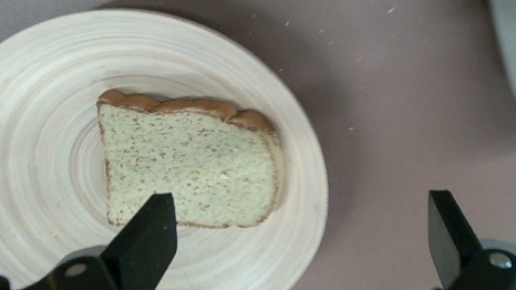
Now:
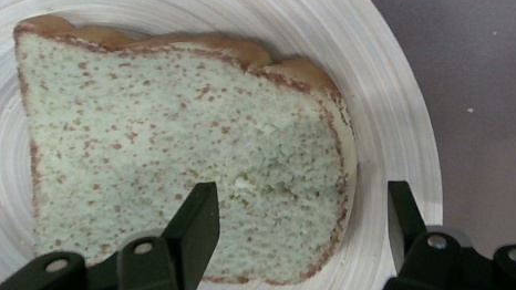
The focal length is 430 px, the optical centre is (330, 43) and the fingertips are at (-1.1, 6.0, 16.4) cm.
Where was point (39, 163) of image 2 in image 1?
[110, 170]
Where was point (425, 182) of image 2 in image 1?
[318, 172]
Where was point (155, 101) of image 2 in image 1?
[175, 136]
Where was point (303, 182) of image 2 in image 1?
[255, 174]
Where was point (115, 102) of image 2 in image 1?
[153, 137]
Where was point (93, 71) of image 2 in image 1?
[141, 122]
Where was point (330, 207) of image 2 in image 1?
[270, 186]
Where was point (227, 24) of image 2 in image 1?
[211, 93]
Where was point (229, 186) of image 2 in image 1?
[216, 178]
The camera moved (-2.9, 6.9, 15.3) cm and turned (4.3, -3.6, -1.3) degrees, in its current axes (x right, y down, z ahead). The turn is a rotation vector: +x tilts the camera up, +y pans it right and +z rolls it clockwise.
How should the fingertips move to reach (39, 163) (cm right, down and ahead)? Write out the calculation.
Same point in image 1: (110, 170)
Lens distortion: small
With the camera's turn undone = (110, 170) rotated by (-4.3, 3.6, 1.3) degrees = (135, 197)
Parallax in x = 135 - 39 = 96 px
Pixels from centre = 135 - 330 = -195 px
Depth = (focal length * move right - pixels from centre * move ahead) / parallax = (430 * (-2.9) - (-195) * 15.3) / 96 = (-1247 - (-2983.5)) / 96 = 1736.5 / 96 = 18.1 cm
Right of the camera ≈ -12.5 cm
Down from the camera ≈ 5.1 cm
From the fingertips = (right, down, depth) - fingertips = (-12.5, 5.1, 18.1) - (-1.1, 6.0, 16.4) = (-11.4, -0.9, 1.7) cm
Between the fingers? no
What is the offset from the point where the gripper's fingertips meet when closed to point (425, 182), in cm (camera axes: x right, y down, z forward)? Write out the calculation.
Same point in image 1: (318, 172)
Lens distortion: small
With the camera's turn undone = (318, 172) rotated by (-4.3, 3.6, 1.3) degrees = (342, 208)
Parallax in x = 342 - 425 = -83 px
Pixels from centre = 342 - 330 = 12 px
Depth = (focal length * move right - pixels from centre * move ahead) / parallax = (430 * (-2.9) - 12 * 15.3) / (-83) = (-1247 - 183.6) / (-83) = -1430.6 / (-83) = 17.2 cm
Right of the camera = (x - centre x) * depth / focal length = (425 - 330) * 17.2 / 430 = 3.8 cm
Down from the camera = (y - centre y) * depth / focal length = (182 - 43) * 17.2 / 430 = 5.6 cm
From the fingertips = (right, down, depth) - fingertips = (3.8, 5.6, 17.2) - (-1.1, 6.0, 16.4) = (4.9, -0.4, 0.8) cm
Between the fingers? maybe
